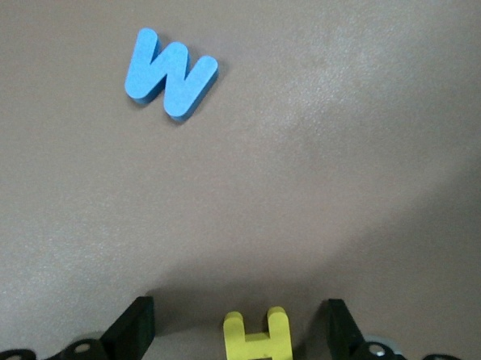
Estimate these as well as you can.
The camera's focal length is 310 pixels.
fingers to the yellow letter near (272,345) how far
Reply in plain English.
The distance separating the yellow letter near (272,345) from the fingertips is 0.031 m.
